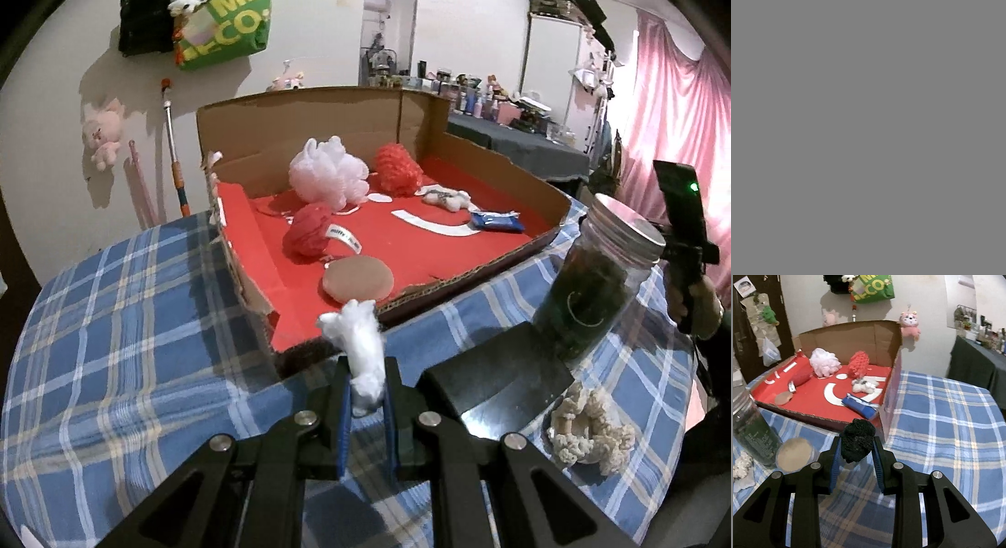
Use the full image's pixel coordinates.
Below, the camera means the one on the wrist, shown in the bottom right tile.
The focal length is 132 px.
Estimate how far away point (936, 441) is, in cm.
16.9
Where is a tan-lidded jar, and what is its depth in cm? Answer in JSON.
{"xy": [795, 456], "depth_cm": 9.9}
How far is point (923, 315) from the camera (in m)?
0.785
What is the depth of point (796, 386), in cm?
34.7
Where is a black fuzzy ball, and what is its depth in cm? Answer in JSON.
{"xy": [858, 441], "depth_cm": 10.9}
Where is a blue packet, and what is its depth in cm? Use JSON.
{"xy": [860, 405], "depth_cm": 23.2}
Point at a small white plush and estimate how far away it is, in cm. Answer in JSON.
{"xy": [864, 385], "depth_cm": 28.2}
